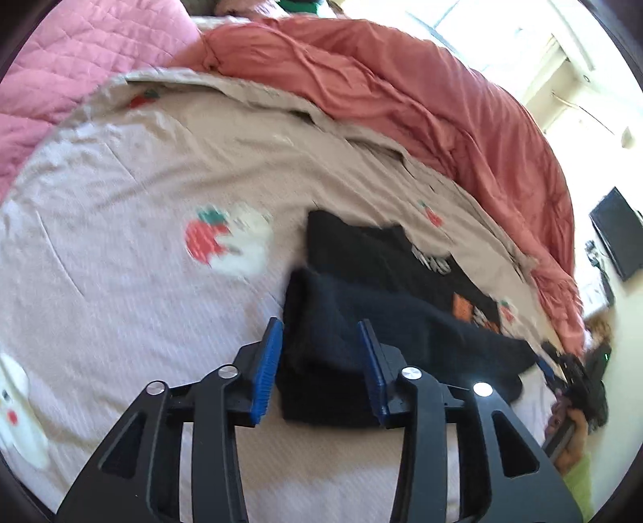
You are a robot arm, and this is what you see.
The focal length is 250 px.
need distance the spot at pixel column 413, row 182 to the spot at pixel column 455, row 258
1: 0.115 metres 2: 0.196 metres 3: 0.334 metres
2
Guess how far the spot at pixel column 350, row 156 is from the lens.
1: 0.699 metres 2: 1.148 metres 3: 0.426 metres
3
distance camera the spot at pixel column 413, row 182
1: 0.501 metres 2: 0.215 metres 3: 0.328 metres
1
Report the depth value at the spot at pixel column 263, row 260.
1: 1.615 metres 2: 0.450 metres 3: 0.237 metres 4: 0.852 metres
3
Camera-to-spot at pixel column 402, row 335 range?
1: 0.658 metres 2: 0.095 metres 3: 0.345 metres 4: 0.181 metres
4
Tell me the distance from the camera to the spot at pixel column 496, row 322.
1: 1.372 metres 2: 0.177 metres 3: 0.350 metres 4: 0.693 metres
3
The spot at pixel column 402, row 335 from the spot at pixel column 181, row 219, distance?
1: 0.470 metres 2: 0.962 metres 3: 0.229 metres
3
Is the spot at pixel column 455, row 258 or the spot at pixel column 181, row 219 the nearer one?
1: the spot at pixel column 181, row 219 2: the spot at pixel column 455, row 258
1
